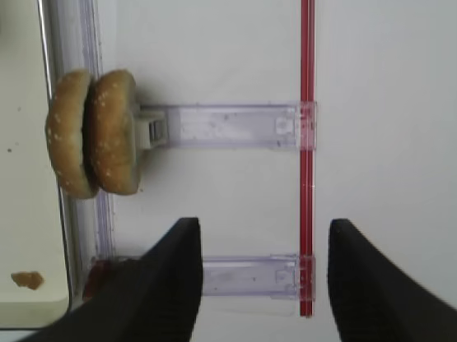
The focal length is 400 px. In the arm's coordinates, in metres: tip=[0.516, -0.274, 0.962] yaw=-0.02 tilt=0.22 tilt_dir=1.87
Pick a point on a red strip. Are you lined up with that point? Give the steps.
Red strip: at (305, 164)
Where the gripper would land: (280, 137)
Offset right in the picture: about 0.019 m
Offset up in the picture: about -0.022 m
Picture right, in the arm's axes = (cos(yaw), sin(yaw)) = (cos(-0.02), sin(-0.02)) = (1.000, -0.020)
Picture up, in the arm's axes = (-sin(yaw), cos(yaw)) = (0.020, 1.000)
Move = offset right * picture right + offset up * picture up = 0.019 * (1.000, -0.020) + (-0.022) * (0.020, 1.000) = (0.019, -0.022) m
Target = tip + move = (0.516, -0.274) + (0.019, -0.022) = (0.535, -0.296) m
Distance to move = sqrt(0.019^2 + (-0.022)^2) = 0.029 m
Lined up (within 0.02 m)? 0.029 >= 0.02, so no
